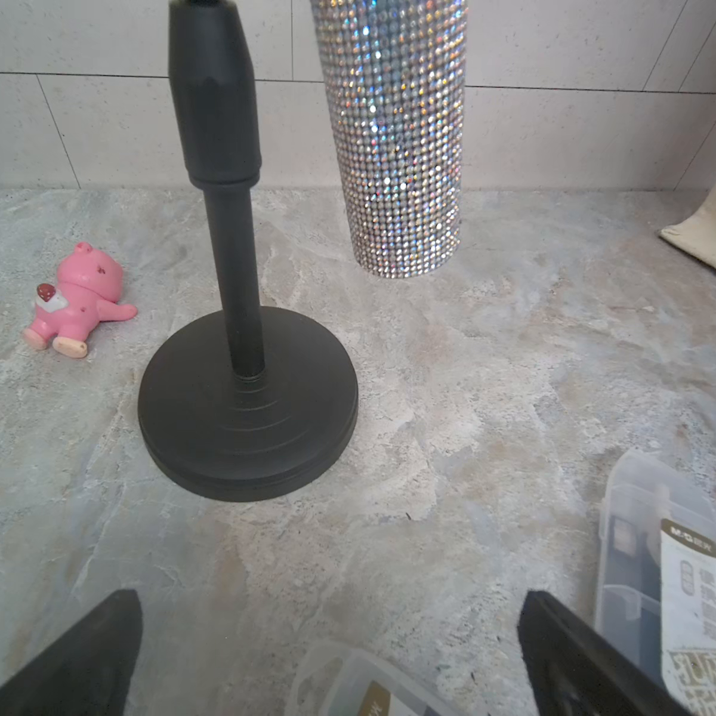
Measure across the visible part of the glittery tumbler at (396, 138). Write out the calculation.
Actual size ≈ 3.7 cm
Endpoints: (334, 138), (460, 138)
Size in pixels = 460 - 334 = 126 px
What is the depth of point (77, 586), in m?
0.154
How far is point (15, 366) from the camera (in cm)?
21.9
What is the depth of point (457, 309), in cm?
26.9
